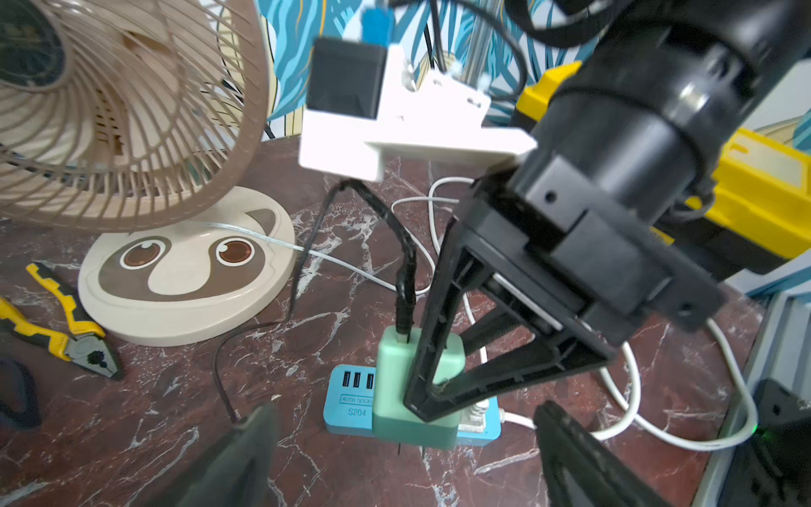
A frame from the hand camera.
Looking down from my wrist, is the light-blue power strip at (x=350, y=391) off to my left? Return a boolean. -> True
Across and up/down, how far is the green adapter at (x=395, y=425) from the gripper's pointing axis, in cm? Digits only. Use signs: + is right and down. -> (-0.4, 3.9)
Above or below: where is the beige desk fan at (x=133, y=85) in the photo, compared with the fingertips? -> Above
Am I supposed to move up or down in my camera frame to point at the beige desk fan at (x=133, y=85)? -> up
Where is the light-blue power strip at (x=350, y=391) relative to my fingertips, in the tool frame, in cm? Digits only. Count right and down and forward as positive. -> (-4.9, 13.4, 11.4)
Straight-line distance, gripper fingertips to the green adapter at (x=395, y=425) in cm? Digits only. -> 4.5
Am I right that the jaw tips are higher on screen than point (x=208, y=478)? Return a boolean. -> True
